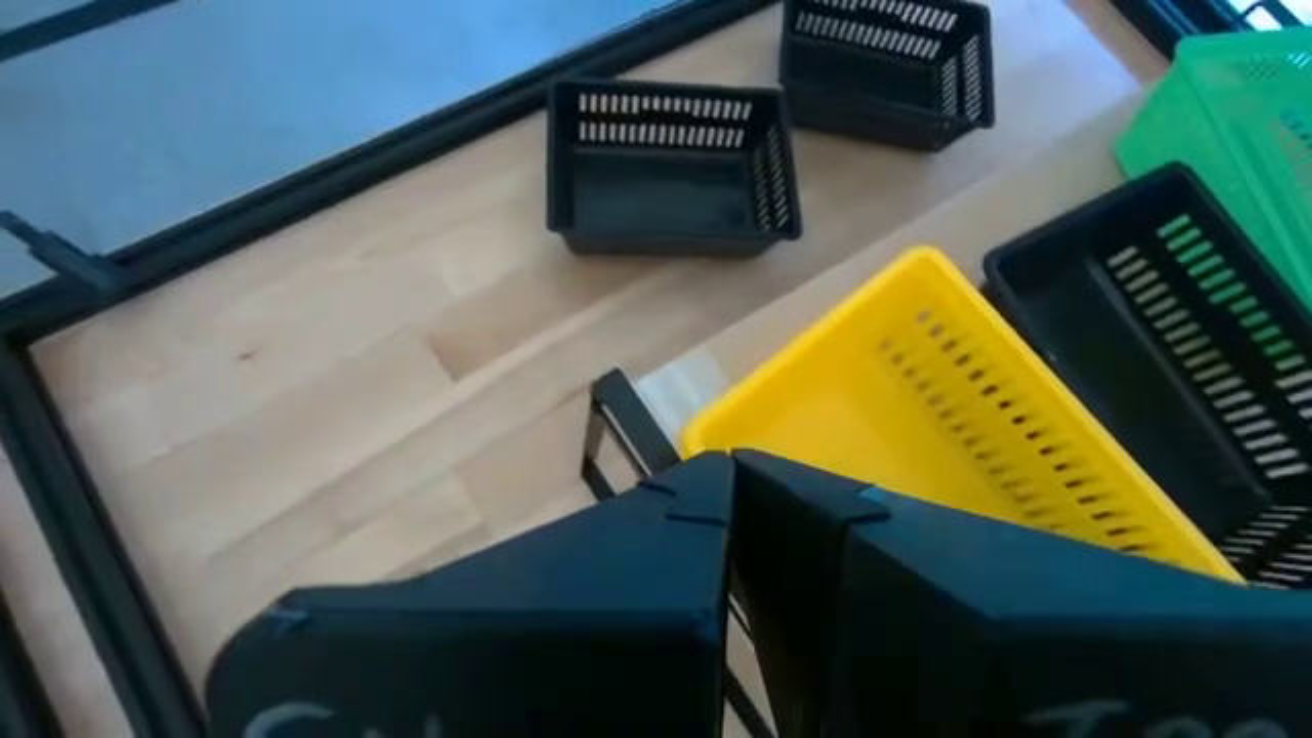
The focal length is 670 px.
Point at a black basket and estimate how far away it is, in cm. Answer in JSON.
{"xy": [671, 183], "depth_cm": 47.3}
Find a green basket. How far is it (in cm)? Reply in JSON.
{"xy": [1222, 121], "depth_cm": 28.3}
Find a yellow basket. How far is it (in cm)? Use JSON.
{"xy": [909, 398], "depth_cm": 26.5}
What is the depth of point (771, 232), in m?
0.416
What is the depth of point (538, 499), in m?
0.391
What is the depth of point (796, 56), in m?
0.524
